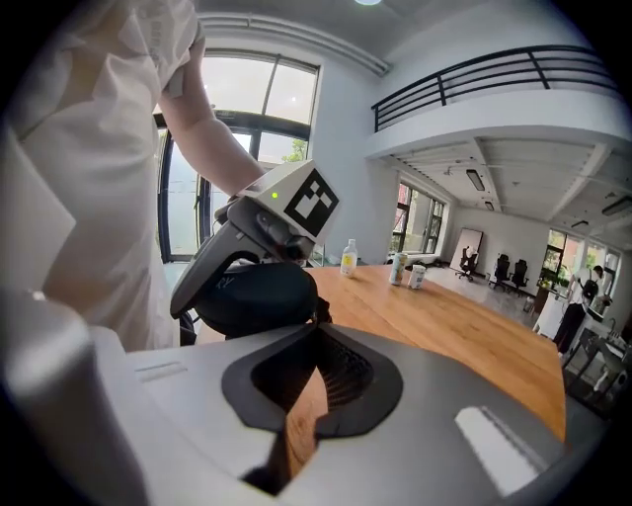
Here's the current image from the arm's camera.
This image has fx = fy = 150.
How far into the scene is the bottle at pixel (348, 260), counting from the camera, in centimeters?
approx. 65 cm
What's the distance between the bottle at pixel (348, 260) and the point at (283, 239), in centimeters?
approx. 53 cm
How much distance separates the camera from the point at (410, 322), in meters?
approx. 0.37 m
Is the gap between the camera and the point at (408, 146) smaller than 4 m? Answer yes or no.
yes
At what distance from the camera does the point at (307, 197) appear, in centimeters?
approx. 14 cm
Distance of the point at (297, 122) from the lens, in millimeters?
approx. 2224 mm
